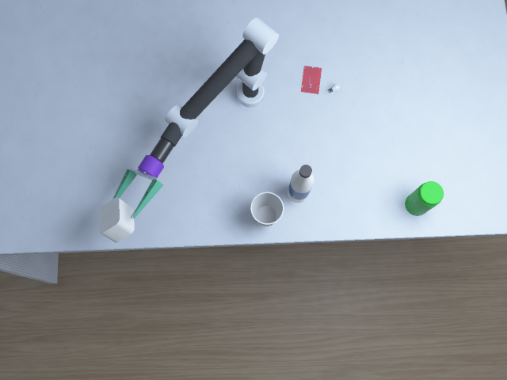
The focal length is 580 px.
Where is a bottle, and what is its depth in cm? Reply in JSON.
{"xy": [300, 184], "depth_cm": 147.8}
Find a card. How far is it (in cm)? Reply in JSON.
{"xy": [311, 79], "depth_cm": 172.6}
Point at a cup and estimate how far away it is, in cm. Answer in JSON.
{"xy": [267, 208], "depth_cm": 162.6}
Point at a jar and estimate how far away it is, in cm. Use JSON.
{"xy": [424, 198], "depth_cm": 148.8}
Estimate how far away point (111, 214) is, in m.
1.481
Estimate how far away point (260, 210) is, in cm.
162.4
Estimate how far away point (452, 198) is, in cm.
164.2
